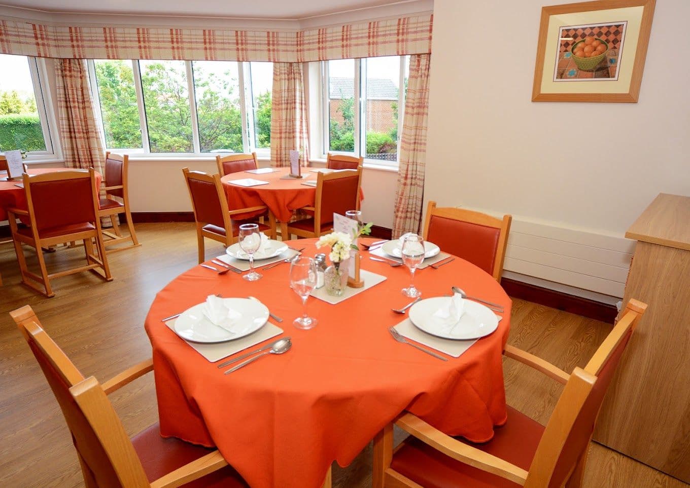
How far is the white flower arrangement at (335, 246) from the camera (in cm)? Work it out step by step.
Edges: (315, 243), (352, 243)
Actual size ≈ 11.6 cm
Size in the image = 352 − 315 = 37 px
Focal length ≈ 420 px
Distance from the camera = focal length × actual size / size in the image = 420 × 11.6 / 37 = 131.7 cm
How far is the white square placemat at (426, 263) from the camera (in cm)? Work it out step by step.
Edges: (368, 250), (450, 256)
Actual size ≈ 35.0 cm
Size in the image = √((450 − 368)² + (256 − 250)²) = 82 px
Distance from the camera = focal length × actual size / size in the image = 420 × 35.0 / 82 = 179.3 cm
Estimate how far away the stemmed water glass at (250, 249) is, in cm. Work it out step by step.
Edges: (249, 223), (249, 281)
Actual size ≈ 22.3 cm
Size in the image = 281 − 223 = 58 px
Distance from the camera = focal length × actual size / size in the image = 420 × 22.3 / 58 = 161.5 cm
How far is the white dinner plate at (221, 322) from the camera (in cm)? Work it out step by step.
Edges: (175, 319), (268, 319)
Actual size ≈ 27.0 cm
Size in the image = 268 − 175 = 93 px
Distance from the camera = focal length × actual size / size in the image = 420 × 27.0 / 93 = 121.9 cm
